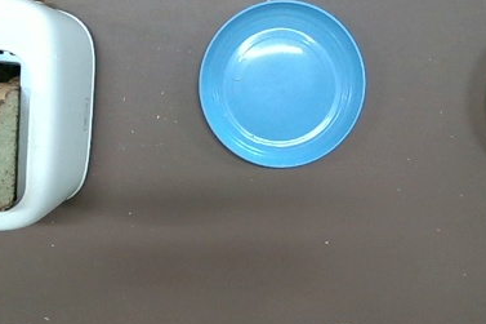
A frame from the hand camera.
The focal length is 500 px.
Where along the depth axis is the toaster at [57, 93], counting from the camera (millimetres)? 470 mm.
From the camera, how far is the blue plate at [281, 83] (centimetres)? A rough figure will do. 61 cm.
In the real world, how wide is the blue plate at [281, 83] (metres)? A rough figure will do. 0.20 m.
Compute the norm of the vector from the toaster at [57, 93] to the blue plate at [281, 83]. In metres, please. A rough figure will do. 0.27 m.
